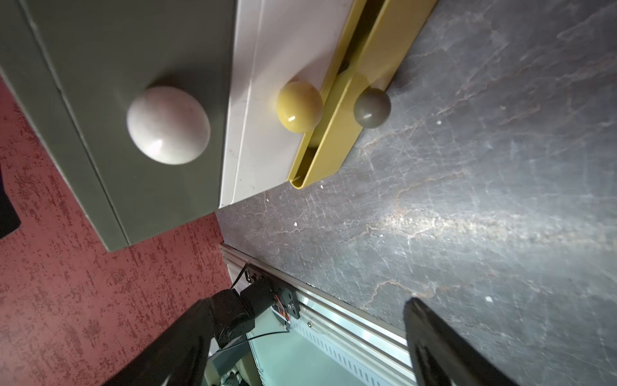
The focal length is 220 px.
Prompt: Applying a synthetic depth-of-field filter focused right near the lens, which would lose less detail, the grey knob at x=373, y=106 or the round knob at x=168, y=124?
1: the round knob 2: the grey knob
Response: 1: the round knob

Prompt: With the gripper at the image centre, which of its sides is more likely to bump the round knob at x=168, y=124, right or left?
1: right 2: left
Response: 2: left

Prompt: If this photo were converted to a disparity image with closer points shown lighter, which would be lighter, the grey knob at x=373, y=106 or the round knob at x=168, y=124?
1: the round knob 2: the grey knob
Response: 1: the round knob

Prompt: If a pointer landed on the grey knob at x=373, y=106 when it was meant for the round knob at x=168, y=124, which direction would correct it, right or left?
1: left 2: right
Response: 1: left

